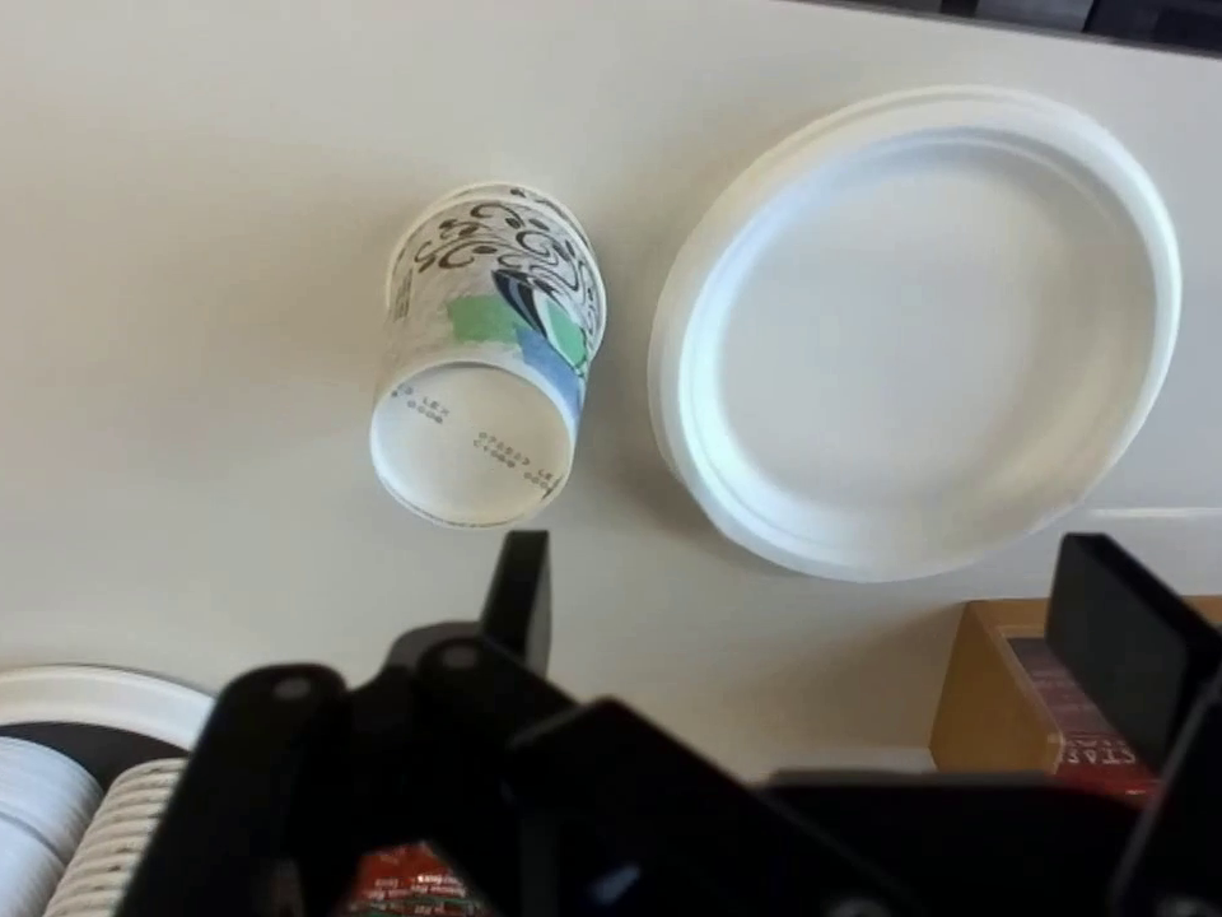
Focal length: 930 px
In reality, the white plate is twenty-two centimetres wide.
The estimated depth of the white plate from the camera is forty-one centimetres.
